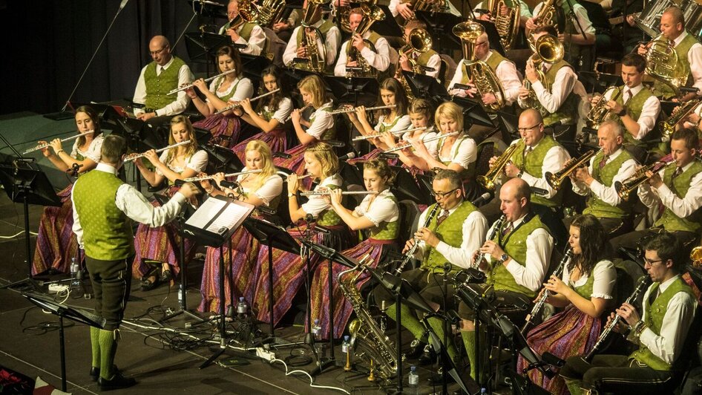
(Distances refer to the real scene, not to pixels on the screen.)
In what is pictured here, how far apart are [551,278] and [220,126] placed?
726 cm

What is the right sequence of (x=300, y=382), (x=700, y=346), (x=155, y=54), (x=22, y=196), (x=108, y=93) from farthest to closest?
(x=108, y=93), (x=155, y=54), (x=22, y=196), (x=300, y=382), (x=700, y=346)

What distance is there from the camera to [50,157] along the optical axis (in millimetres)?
16187

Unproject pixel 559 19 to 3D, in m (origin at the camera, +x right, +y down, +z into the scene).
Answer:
(1.69, -1.43, 15.78)

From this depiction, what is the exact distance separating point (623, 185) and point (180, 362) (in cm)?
313

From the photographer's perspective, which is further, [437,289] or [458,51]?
[458,51]

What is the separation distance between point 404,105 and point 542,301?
4.70 meters

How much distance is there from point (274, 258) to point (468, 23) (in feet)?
9.40

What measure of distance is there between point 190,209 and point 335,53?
3.83 m

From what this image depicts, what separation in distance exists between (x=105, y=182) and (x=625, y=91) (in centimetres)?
434

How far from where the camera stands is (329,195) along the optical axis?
13.8 metres

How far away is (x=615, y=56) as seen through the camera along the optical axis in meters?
16.9

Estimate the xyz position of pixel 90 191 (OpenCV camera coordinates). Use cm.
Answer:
(-157, -4, 1177)

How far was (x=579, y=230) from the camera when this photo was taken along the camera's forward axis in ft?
36.9

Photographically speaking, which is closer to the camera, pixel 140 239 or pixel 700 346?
pixel 700 346

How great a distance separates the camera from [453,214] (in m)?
12.6

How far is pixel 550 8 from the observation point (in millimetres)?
15789

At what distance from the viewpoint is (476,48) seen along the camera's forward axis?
51.6ft

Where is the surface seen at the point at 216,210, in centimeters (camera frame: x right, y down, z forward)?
(-86, 8, 1245)

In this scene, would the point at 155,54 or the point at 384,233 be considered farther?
the point at 155,54

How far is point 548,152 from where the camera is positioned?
44.6 ft

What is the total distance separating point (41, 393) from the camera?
33.1ft

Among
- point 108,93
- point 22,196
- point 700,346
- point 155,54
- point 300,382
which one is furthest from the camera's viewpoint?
point 108,93
